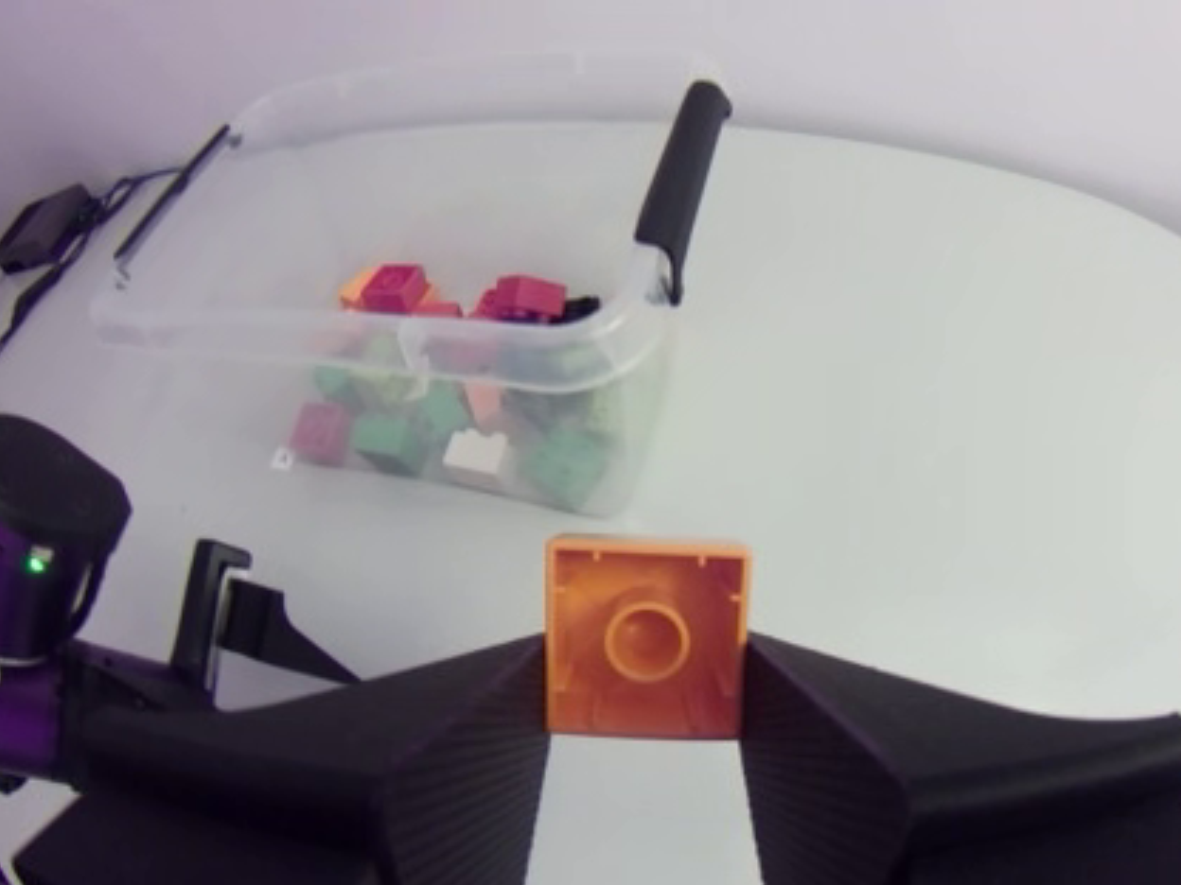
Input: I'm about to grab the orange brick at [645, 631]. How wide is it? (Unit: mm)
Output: 32 mm.
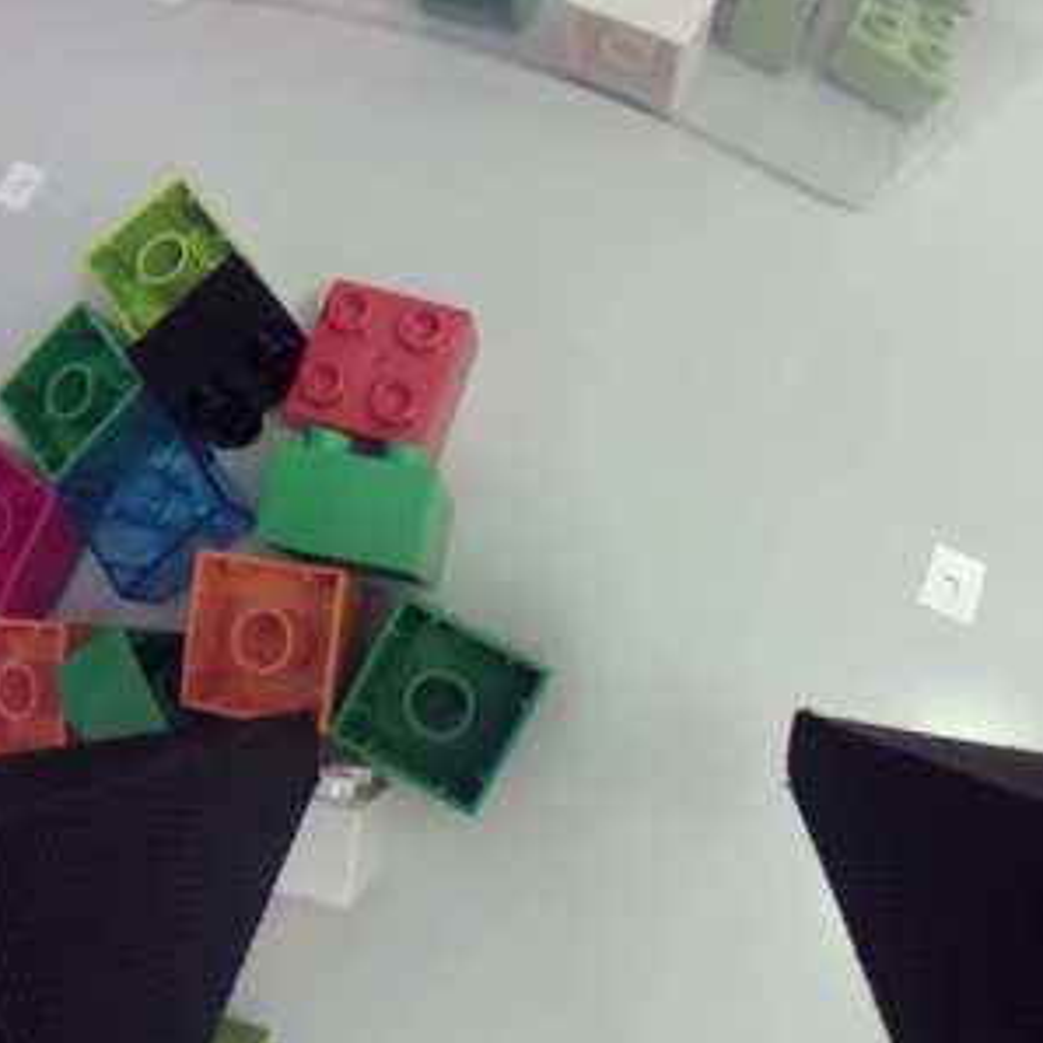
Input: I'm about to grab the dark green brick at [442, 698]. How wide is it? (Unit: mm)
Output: 32 mm.
